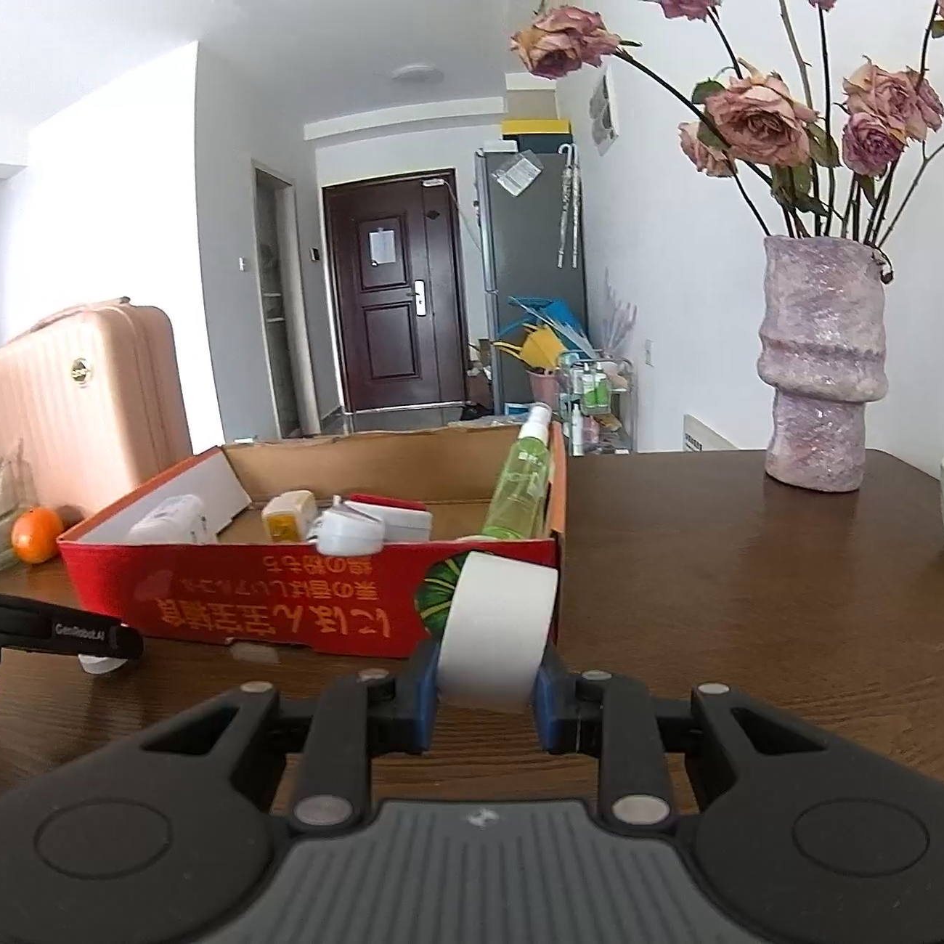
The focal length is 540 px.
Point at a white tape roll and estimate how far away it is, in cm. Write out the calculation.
Position in the image: (505, 601)
Edge pixels: (479, 707), (513, 560)
Size in the image = sqrt((513 - 479)^2 + (707 - 560)^2) = 151 px
True size ≈ 3.6 cm
Distance from the camera = focal length * true size / size in the image = 540 * 3.6 / 151 = 12.9 cm
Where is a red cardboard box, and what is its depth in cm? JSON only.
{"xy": [255, 588], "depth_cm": 26.5}
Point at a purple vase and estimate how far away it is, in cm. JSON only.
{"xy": [823, 332], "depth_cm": 38.3}
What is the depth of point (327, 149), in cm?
372.4
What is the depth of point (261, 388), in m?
3.131
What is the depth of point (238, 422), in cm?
281.1
